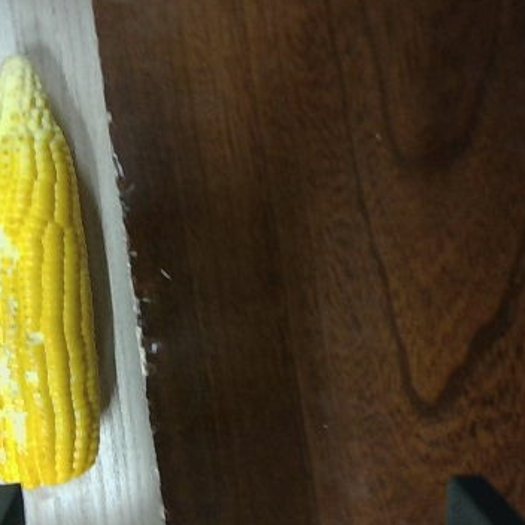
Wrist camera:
(1) which direction should the robot hand go, and how much, to face the corn at <32, 278> straight on
Use m.
Solution: left by 0.071 / up by 0.032
